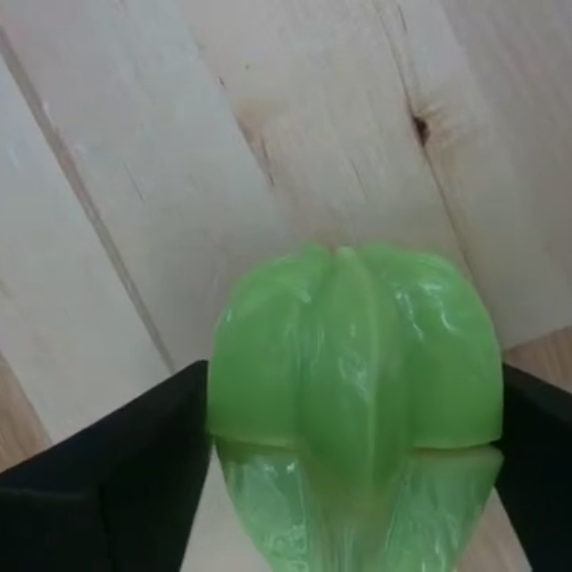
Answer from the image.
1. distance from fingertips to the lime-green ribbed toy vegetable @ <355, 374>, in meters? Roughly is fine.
around 0.03 meters
